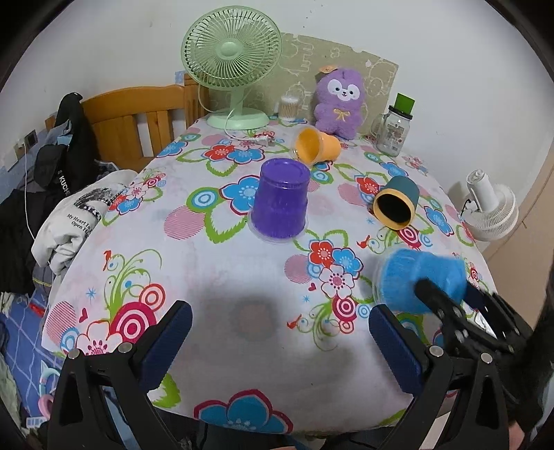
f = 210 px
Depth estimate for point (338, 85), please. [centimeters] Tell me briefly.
Roughly 45.0 centimetres from the viewpoint.

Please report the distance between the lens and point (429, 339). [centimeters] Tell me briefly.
18.7 centimetres.

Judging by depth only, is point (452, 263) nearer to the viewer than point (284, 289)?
yes

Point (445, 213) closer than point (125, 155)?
yes

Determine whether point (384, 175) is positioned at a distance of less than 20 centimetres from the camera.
no

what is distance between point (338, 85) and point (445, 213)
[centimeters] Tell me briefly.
Just about 42.9 centimetres.

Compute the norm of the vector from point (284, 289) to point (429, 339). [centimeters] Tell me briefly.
Approximately 18.7 centimetres.

